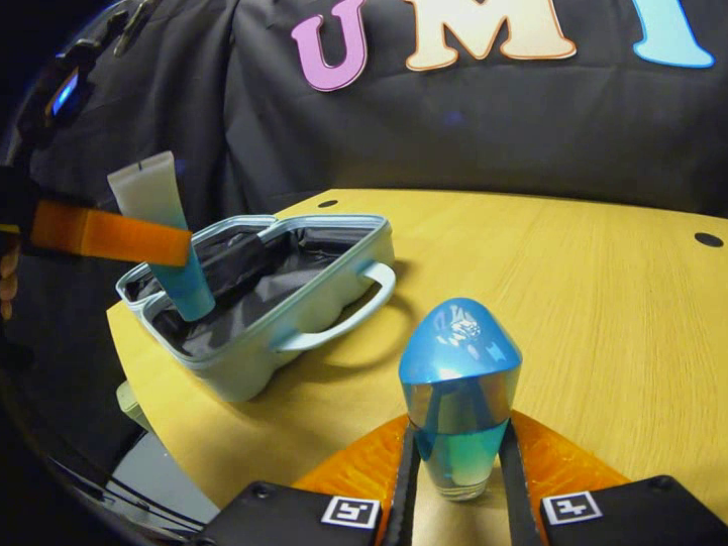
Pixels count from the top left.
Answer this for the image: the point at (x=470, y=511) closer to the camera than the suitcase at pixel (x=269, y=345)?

yes

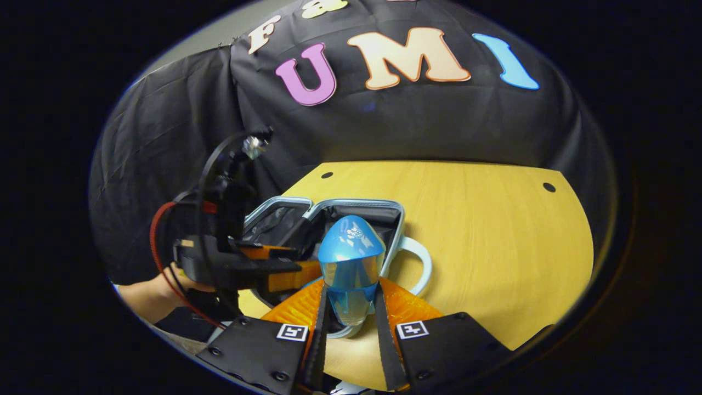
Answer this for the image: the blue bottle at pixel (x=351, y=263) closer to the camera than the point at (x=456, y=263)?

yes

